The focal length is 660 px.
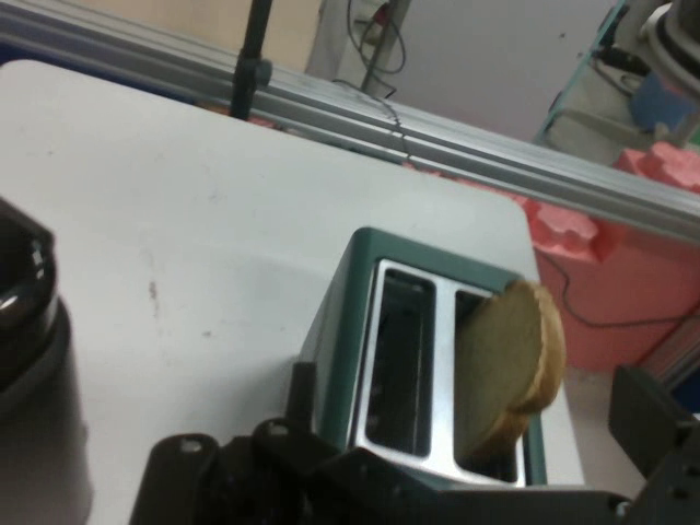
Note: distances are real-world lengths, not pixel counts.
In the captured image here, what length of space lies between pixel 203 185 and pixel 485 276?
1.080 ft

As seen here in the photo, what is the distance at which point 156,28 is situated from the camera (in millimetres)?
854

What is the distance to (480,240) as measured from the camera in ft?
2.397

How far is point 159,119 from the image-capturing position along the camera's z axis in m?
0.703

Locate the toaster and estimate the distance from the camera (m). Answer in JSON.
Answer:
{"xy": [340, 338], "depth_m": 0.376}

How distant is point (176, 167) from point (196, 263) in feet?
0.417

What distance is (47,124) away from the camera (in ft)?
2.117

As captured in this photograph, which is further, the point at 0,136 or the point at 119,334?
the point at 0,136

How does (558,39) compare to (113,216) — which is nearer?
(113,216)

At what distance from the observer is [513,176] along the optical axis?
3.294 ft

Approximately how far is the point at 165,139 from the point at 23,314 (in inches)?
18.37

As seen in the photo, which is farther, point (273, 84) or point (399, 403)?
point (273, 84)

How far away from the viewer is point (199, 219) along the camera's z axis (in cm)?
62.1

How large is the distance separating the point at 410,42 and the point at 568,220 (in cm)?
44.9

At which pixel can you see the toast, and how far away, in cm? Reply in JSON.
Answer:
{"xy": [511, 366], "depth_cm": 36.2}

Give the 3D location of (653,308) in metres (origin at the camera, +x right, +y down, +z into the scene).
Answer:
(0.580, 0.090, 1.279)

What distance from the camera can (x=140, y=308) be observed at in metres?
0.532

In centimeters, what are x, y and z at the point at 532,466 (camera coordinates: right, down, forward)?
(9.5, 10.7, 34.9)

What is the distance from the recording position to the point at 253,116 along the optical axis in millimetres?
916
